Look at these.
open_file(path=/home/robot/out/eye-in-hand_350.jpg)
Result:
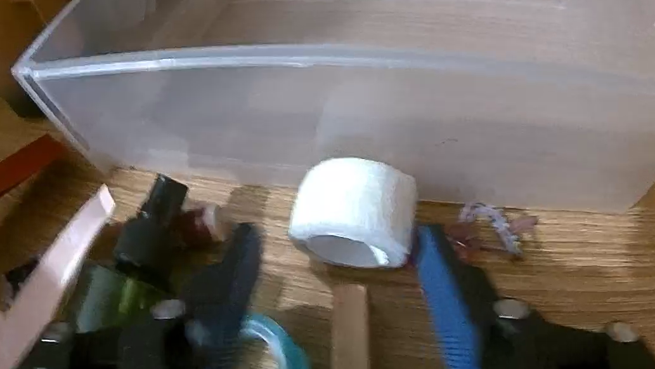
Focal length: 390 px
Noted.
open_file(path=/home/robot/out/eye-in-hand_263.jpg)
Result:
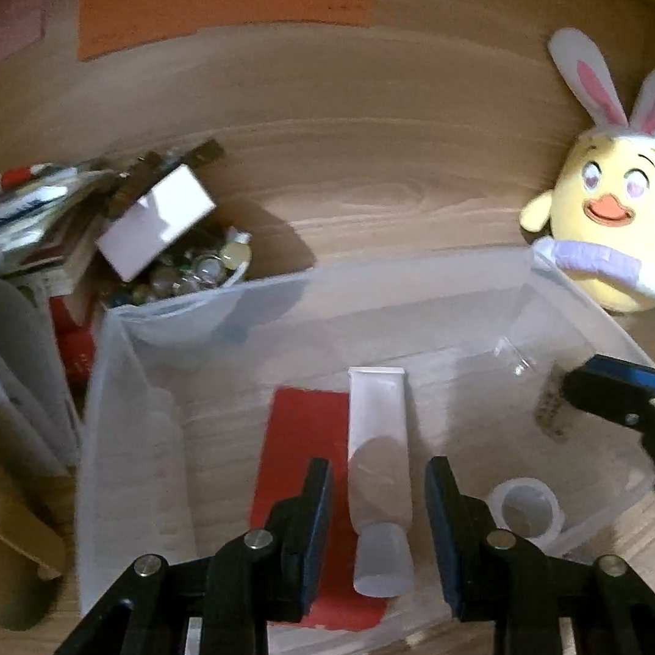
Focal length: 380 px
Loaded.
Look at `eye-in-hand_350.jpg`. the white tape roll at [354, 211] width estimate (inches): 1.5
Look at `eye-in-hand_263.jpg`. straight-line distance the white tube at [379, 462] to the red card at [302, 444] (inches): 1.6
